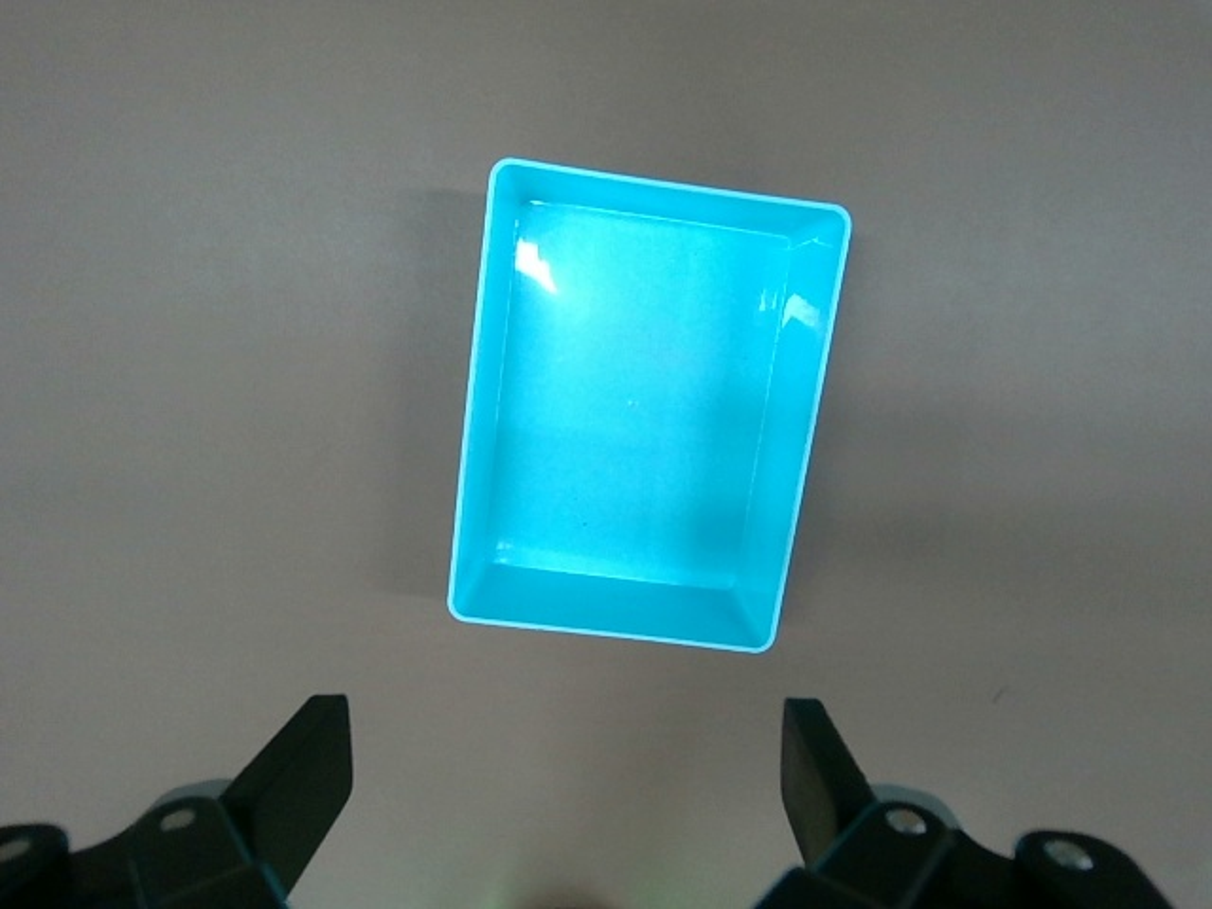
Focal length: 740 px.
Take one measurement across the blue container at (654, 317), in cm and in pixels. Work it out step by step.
Physical span ≈ 32.7 cm
Edge pixels: (608, 635), (672, 185)
Apparent span = √((672 − 608)² + (635 − 185)²) = 455 px
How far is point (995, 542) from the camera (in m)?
0.643
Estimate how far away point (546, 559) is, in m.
0.632
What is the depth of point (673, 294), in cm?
59.1
